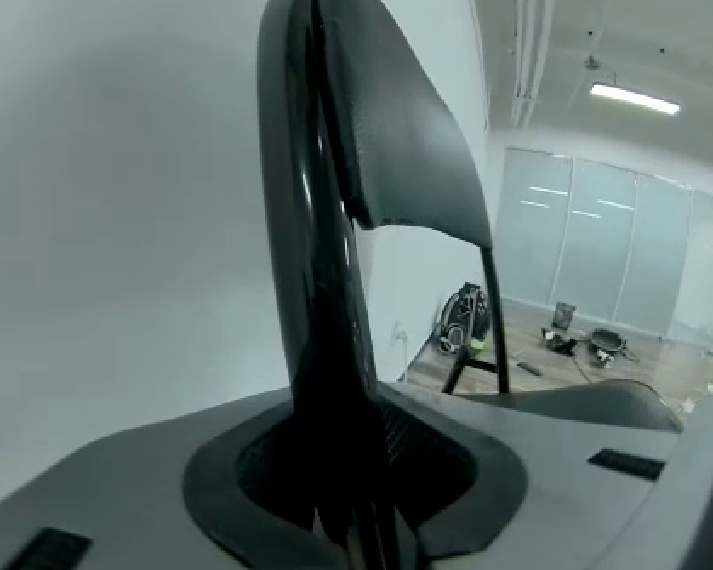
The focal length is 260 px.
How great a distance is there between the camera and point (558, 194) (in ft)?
9.746

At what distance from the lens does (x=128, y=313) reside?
0.184 m

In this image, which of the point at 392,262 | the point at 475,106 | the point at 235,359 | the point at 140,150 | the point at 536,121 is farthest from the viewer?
the point at 536,121

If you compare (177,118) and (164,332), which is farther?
(164,332)

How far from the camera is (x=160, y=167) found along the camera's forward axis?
6.90 inches

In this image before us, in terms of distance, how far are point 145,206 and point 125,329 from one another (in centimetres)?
11.2

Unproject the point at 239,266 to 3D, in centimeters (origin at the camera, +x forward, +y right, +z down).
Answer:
(28.2, -13.7, -2.0)

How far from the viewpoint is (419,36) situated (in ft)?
1.642

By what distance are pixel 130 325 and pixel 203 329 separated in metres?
0.082

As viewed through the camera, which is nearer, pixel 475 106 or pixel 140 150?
pixel 140 150

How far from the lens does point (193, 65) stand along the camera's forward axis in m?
0.158

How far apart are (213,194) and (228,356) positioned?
19.7cm

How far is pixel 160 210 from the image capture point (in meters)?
0.188

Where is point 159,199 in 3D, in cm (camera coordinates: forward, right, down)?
(18.4, -17.4, -7.2)

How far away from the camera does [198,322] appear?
0.253 m

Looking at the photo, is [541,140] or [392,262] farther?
[541,140]

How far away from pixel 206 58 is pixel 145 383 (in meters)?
0.326

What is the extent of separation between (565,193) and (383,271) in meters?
3.887

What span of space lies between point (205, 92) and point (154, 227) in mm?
136

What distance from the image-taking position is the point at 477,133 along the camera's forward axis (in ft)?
5.860

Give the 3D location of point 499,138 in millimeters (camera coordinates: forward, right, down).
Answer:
(3086, 2085, -2063)

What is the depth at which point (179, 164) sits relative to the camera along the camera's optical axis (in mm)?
189

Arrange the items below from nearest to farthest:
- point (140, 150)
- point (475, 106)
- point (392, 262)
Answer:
1. point (140, 150)
2. point (392, 262)
3. point (475, 106)
